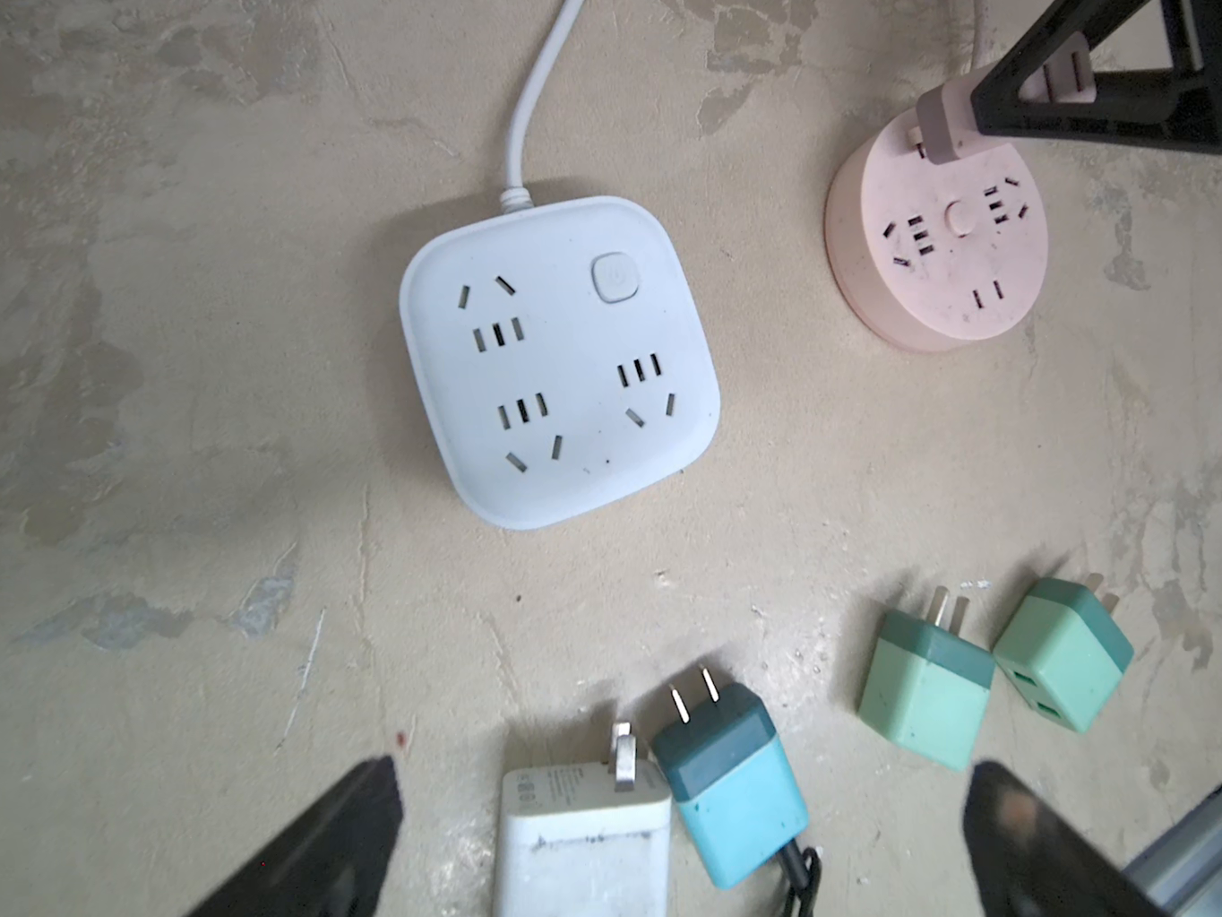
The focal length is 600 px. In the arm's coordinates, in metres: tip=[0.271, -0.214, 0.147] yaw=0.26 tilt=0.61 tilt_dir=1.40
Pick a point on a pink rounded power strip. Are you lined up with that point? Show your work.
Pink rounded power strip: at (934, 233)
Spot straight below the gripper: (571, 558)
Offset right in the picture: about 0.152 m
Offset up in the picture: about 0.124 m
Picture right, in the arm's axes = (cos(yaw), sin(yaw)) = (cos(0.26), sin(0.26)) = (0.966, 0.257)
Picture up, in the arm's axes = (-sin(yaw), cos(yaw)) = (-0.257, 0.966)
Move = offset right * picture right + offset up * picture up = 0.152 * (0.966, 0.257) + 0.124 * (-0.257, 0.966) = (0.115, 0.159) m
Target = tip + move = (0.271, -0.214) + (0.115, 0.159) = (0.386, -0.055) m
Length of the move = sqrt(0.115^2 + 0.159^2) = 0.196 m
Lined up (within 0.02 m)? 0.196 >= 0.02, so no
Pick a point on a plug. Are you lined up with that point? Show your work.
Plug: at (719, 752)
Spot straight below the gripper: (571, 558)
Offset right in the picture: about 0.049 m
Offset up in the picture: about -0.058 m
Picture right, in the arm's axes = (cos(yaw), sin(yaw)) = (cos(0.26), sin(0.26)) = (0.966, 0.257)
Picture up, in the arm's axes = (-sin(yaw), cos(yaw)) = (-0.257, 0.966)
Move = offset right * picture right + offset up * picture up = 0.049 * (0.966, 0.257) + (-0.058) * (-0.257, 0.966) = (0.062, -0.043) m
Target = tip + move = (0.271, -0.214) + (0.062, -0.043) = (0.333, -0.257) m
Length of the move = sqrt(0.062^2 + (-0.043)^2) = 0.075 m
Lined up (within 0.02 m)? 0.075 >= 0.02, so no
